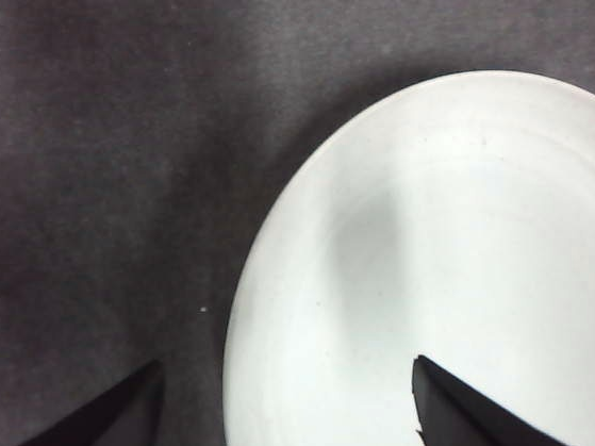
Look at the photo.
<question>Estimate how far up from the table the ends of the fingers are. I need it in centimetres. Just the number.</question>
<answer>5.1</answer>
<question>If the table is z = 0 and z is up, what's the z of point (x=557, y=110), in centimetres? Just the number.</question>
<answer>2.1</answer>
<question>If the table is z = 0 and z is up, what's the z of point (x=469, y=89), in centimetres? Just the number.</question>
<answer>2.4</answer>
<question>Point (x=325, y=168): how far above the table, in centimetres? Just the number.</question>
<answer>2.4</answer>
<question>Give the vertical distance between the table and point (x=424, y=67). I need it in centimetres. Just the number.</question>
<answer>0.0</answer>
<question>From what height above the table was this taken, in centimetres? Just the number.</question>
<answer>17.3</answer>
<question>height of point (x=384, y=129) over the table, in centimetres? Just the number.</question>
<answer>2.2</answer>
